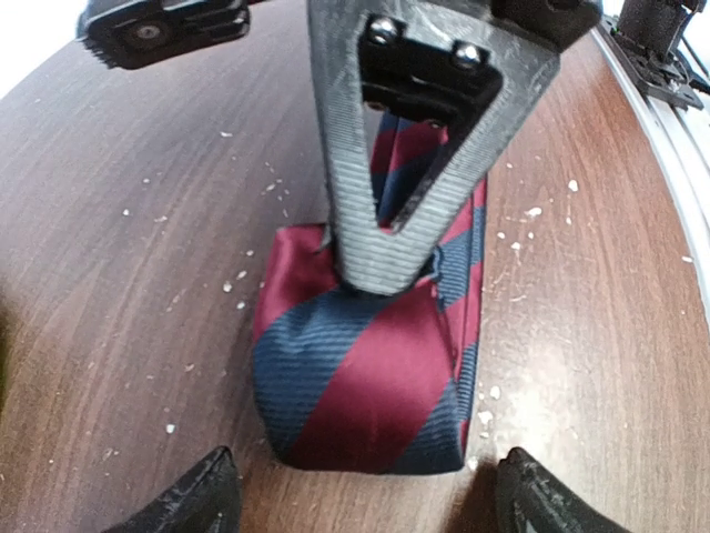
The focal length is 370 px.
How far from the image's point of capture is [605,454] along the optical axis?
0.309 ft

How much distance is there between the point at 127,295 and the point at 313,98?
0.145 meters

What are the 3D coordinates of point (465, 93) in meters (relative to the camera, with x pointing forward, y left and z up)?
(0.090, -0.027, 0.049)

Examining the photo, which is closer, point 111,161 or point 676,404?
point 676,404

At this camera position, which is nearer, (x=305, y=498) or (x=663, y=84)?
(x=305, y=498)

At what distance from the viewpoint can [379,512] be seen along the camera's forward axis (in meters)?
0.091

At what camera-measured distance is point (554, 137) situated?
17.7cm

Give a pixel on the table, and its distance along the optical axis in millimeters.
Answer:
(134,279), 135 millimeters

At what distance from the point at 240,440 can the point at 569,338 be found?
11.5 centimetres

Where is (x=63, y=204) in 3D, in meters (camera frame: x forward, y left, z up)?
(0.163, 0.172, 0.042)

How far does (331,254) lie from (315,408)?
0.037 m

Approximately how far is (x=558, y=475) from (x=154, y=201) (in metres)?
0.198

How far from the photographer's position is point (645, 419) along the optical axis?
0.323ft

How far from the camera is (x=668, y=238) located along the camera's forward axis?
0.458 feet

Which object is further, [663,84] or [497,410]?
[663,84]

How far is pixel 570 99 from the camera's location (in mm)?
200

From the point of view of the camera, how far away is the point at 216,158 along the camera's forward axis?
0.564 feet

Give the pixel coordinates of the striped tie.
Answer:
(366, 379)

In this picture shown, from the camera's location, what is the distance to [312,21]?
0.071 meters
